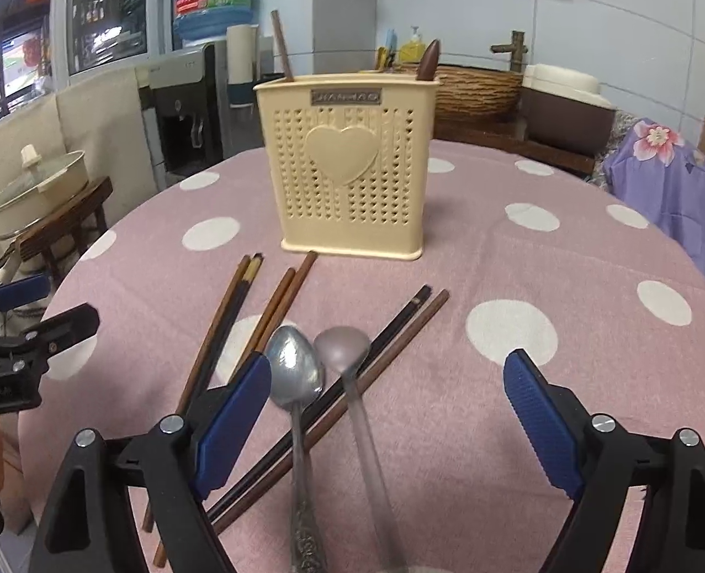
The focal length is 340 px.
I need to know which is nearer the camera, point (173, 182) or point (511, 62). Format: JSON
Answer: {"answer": "point (511, 62)"}
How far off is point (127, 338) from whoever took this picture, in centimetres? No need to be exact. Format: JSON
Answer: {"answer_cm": 23}
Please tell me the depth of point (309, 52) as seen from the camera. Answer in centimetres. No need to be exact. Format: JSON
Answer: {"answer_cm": 82}
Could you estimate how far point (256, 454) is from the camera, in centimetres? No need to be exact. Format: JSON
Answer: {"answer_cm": 17}
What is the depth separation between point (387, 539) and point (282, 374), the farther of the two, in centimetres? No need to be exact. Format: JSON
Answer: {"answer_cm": 6}
